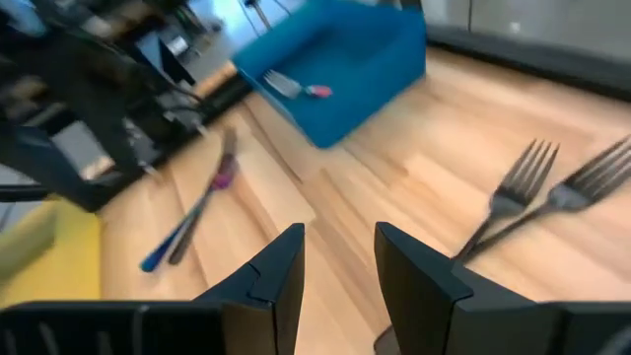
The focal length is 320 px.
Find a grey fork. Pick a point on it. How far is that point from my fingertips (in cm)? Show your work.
Where the fingertips would meet: at (344, 234), depth: about 10.9 cm
Grey fork: at (520, 185), depth: about 25.5 cm
Forward = object depth - fingertip depth = 25.5 - 10.9 = 14.6 cm
Right of the fingertips: about 15.6 cm
Down from the fingertips: about -1.4 cm
Distance = sqrt(forward^2 + right^2 + down^2) = sqrt(14.6^2 + 15.6^2 + (-1.4)^2) = 21.4 cm
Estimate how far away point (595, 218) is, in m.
0.220
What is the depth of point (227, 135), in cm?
49.0
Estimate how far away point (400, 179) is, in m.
0.310
